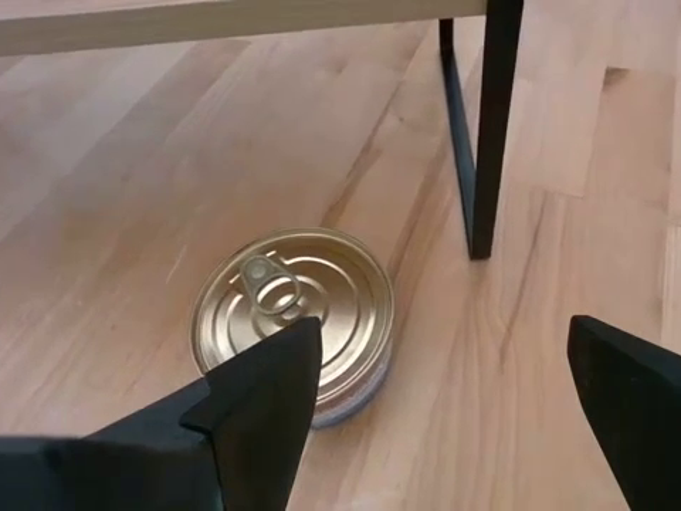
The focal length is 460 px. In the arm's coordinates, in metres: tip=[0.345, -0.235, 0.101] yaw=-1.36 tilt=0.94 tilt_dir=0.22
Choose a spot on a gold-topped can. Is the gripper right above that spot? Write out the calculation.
Gold-topped can: pixel (305, 274)
Where the gripper would land: (422, 447)
Gap right in the image ≈ -0.053 m
Gap up in the image ≈ 0.067 m
Image right, in the arm's axes = (cos(yaw), sin(yaw)) = (cos(-1.36), sin(-1.36)) = (0.209, -0.978)
Image up, in the arm's axes = (-sin(yaw), cos(yaw)) = (0.978, 0.209)
Move = gap right × image right + gap up × image up = -0.053 × (0.209, -0.978) + 0.067 × (0.978, 0.209) = (0.054, 0.066) m
Target = tip + move = (0.345, -0.235) + (0.054, 0.066) = (0.399, -0.169) m
Distance to move = √(0.054² + 0.066²) = 0.085 m
Lined up (within 0.02 m)? 0.085 ≥ 0.02, so no
